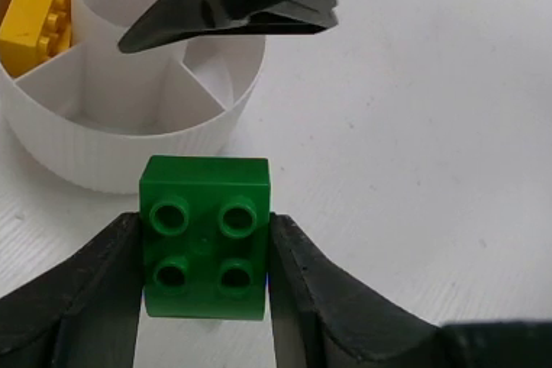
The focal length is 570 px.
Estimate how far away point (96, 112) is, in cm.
33.4
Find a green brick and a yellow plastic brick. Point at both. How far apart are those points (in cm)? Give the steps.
Green brick: at (203, 206), depth ≈ 13.6 cm
Yellow plastic brick: at (34, 34), depth ≈ 28.2 cm
Gap across the image ≈ 11.8 cm
Depth gap = 28.2 - 13.6 = 14.6 cm
Total distance = √(gap across the image² + depth gap²) = √(11.8² + 14.6²) = 18.8 cm
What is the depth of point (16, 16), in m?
0.284
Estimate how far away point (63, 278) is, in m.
0.099
